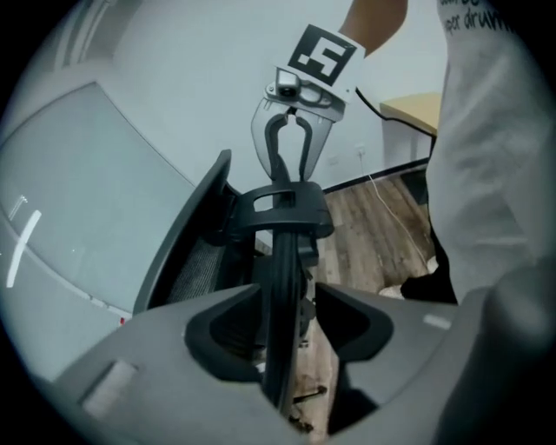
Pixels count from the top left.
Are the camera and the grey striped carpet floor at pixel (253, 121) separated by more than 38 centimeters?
This image doesn't seem to have a grey striped carpet floor in it.
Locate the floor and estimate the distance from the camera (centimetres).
(382, 217), 93.4 centimeters
